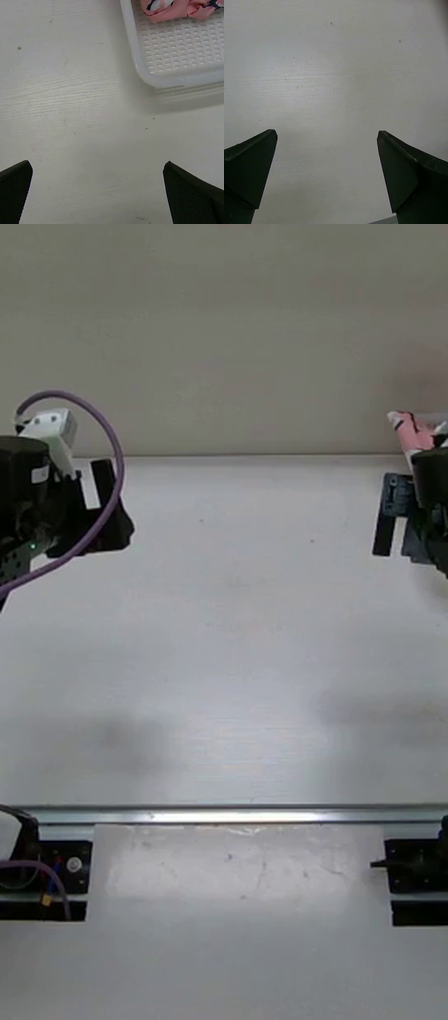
- What's the approach distance from the fingertips to the shorts near (174, 8), in inches?
- 12.5 inches.
- Where does the shorts near (174, 8) sit laterally compared with the fingertips, in inches?
- 4.6 inches to the right.
